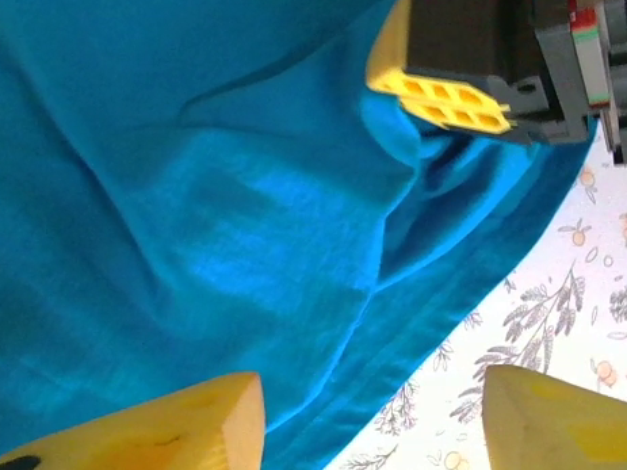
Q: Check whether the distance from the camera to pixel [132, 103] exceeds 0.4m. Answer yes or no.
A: no
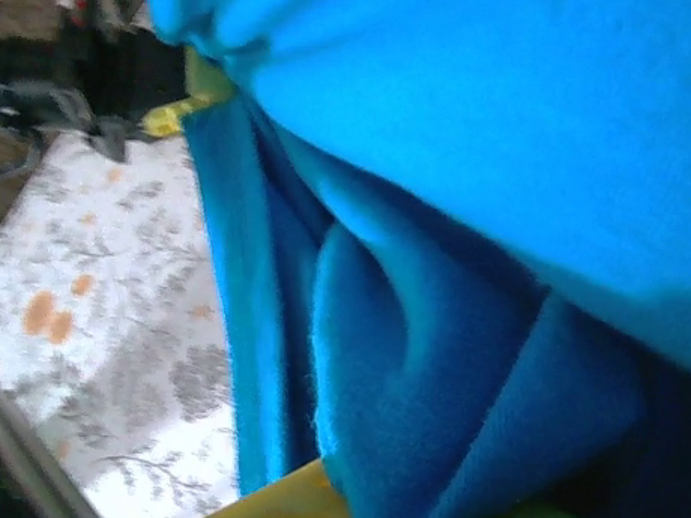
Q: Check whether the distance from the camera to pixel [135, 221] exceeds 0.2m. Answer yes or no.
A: yes
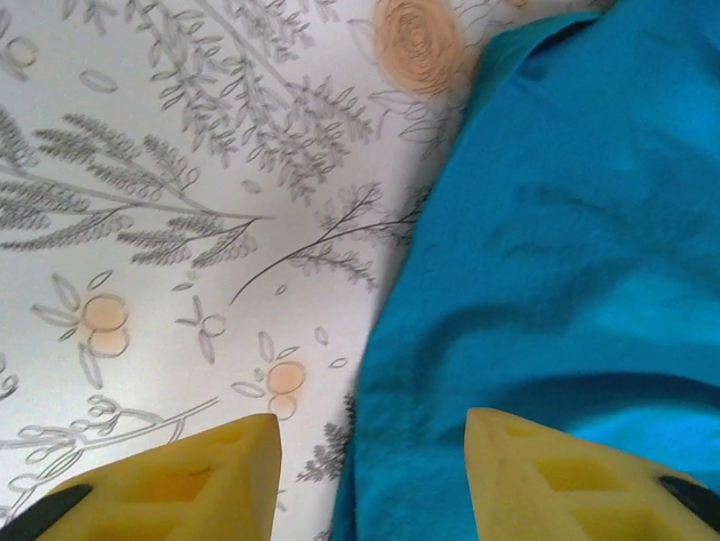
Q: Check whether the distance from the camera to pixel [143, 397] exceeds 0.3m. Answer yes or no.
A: no
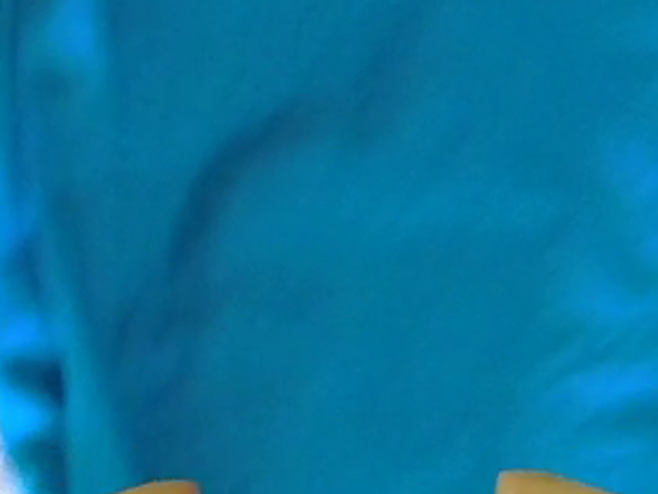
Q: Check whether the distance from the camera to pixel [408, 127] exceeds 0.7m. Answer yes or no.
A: no
